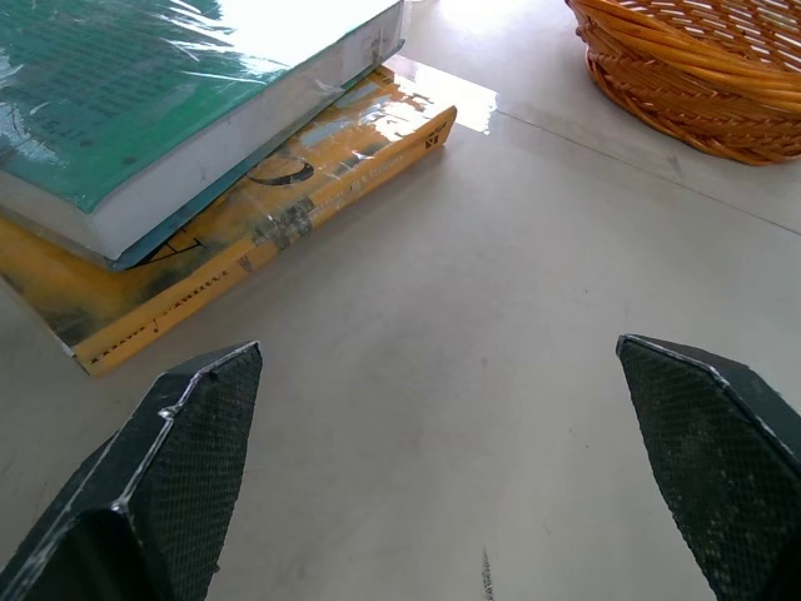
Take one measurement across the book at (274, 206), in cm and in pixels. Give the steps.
Physical span: about 20.8 cm
Endpoints: (26, 306), (446, 138)
Span in pixels = sqrt((446 - 26)^2 + (306 - 138)^2) = 452 px
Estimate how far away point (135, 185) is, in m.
0.156
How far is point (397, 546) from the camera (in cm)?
14.4
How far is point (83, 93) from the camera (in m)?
0.177
